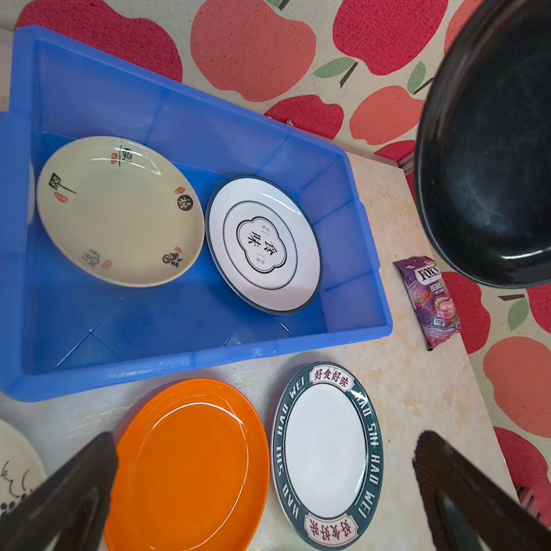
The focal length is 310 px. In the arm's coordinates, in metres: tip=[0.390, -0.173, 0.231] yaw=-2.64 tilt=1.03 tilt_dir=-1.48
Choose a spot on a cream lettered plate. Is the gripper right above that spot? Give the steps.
Cream lettered plate: pixel (119, 210)
Where the gripper would land: (124, 434)
Offset right in the picture: about -0.039 m
Offset up in the picture: about 0.186 m
Picture right, in the arm's axes = (cos(yaw), sin(yaw)) = (cos(-2.64), sin(-2.64)) = (-0.877, -0.481)
Picture up, in the arm's axes = (-sin(yaw), cos(yaw)) = (0.481, -0.877)
Move = offset right * picture right + offset up * picture up = -0.039 * (-0.877, -0.481) + 0.186 * (0.481, -0.877) = (0.124, -0.144) m
Goal = tip + move = (0.390, -0.173) + (0.124, -0.144) = (0.514, -0.317) m
Distance to move = sqrt(0.124^2 + (-0.144)^2) = 0.190 m
Lined up (within 0.02 m)? 0.190 >= 0.02, so no
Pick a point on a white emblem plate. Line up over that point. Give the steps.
White emblem plate: pixel (263, 244)
Where the gripper would land: (124, 434)
Offset right in the picture: about 0.132 m
Offset up in the picture: about 0.204 m
Picture right, in the arm's axes = (cos(yaw), sin(yaw)) = (cos(-2.64), sin(-2.64)) = (-0.877, -0.481)
Picture up, in the arm's axes = (-sin(yaw), cos(yaw)) = (0.481, -0.877)
Move = offset right * picture right + offset up * picture up = 0.132 * (-0.877, -0.481) + 0.204 * (0.481, -0.877) = (-0.018, -0.242) m
Goal = tip + move = (0.390, -0.173) + (-0.018, -0.242) = (0.372, -0.415) m
Distance to move = sqrt((-0.018)^2 + (-0.242)^2) = 0.243 m
Lined up already (within 0.02 m)? 0.243 >= 0.02, so no
